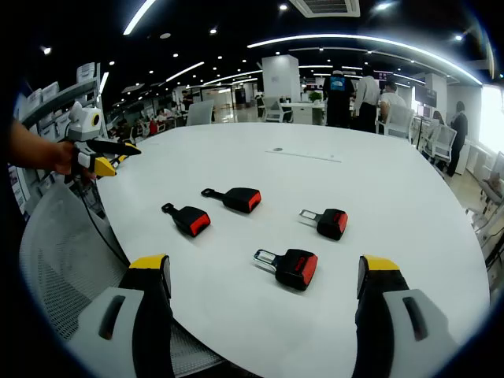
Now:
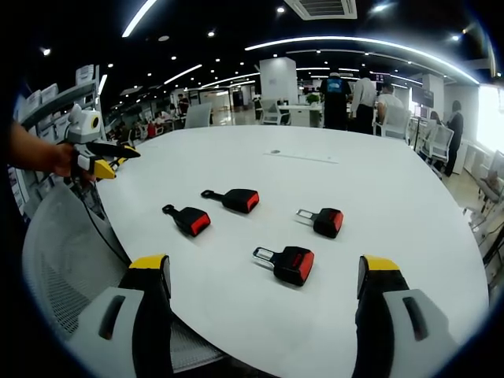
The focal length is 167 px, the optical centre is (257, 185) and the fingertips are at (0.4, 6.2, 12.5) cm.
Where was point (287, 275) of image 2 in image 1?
[289, 279]
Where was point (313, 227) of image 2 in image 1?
[317, 229]
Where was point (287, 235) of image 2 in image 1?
[289, 236]
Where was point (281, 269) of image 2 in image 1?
[284, 273]
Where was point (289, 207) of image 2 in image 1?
[292, 207]
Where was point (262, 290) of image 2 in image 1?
[262, 293]
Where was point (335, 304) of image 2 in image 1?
[338, 308]
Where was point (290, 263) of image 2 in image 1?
[292, 267]
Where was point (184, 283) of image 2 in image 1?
[184, 284]
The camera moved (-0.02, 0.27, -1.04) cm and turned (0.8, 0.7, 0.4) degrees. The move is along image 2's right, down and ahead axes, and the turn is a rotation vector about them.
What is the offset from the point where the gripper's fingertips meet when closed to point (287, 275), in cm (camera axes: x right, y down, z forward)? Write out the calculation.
In image 1: (289, 279)
Lens distortion: too large to triangulate
Estimated depth ≈ 19.6 cm
Right of the camera ≈ 4.0 cm
Down from the camera ≈ 11.8 cm
From the fingertips = (right, down, depth) - fingertips = (4.0, 11.8, 19.6) - (0.4, 6.2, 12.5) = (3.6, 5.6, 7.1) cm
Between the fingers? no
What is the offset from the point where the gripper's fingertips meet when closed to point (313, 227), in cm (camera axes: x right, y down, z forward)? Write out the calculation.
In image 1: (317, 229)
Lens distortion: small
Without the rotation = (317, 229) rotated by (-0.8, -0.7, -0.4) degrees = (315, 231)
Parallax in y = 231 - 227 = 4 px, too small to triangulate
Estimated depth ≈ 28.1 cm
Right of the camera ≈ 10.2 cm
Down from the camera ≈ 7.6 cm
From the fingertips = (right, down, depth) - fingertips = (10.2, 7.6, 28.1) - (0.4, 6.2, 12.5) = (9.8, 1.4, 15.6) cm
Between the fingers? no
